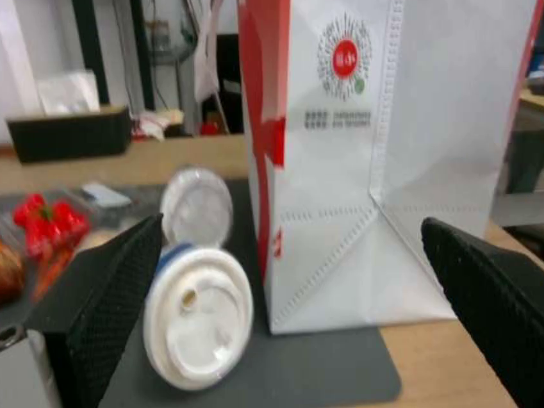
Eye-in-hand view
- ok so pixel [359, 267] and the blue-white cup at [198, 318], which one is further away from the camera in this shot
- Pixel [359, 267]
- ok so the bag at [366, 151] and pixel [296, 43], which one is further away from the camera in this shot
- The bag at [366, 151]
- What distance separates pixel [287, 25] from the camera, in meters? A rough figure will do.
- 0.22 meters
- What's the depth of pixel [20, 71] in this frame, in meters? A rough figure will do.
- 0.72 meters
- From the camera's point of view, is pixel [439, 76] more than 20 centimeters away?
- Yes
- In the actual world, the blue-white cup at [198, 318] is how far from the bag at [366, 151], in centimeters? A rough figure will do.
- 17 centimeters
